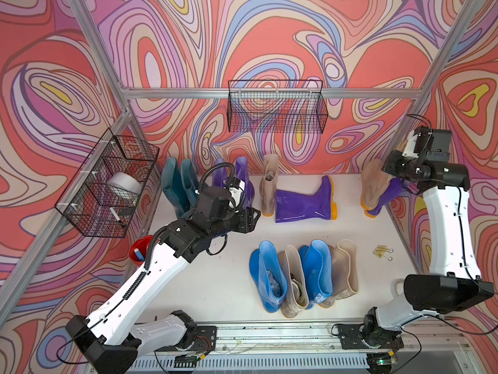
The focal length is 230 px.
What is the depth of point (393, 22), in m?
0.759
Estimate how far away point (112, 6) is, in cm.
71.5
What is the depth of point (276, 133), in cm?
109.3
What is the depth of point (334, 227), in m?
1.011
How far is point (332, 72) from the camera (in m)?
0.881
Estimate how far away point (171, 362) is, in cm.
71.0
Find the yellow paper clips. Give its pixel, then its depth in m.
(381, 251), 0.931 m
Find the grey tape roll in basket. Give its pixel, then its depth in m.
(125, 181), 0.749 m
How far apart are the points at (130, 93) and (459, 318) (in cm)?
144.3
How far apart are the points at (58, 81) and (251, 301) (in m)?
0.900
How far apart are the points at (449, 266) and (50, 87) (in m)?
1.022
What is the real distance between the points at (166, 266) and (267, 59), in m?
0.786
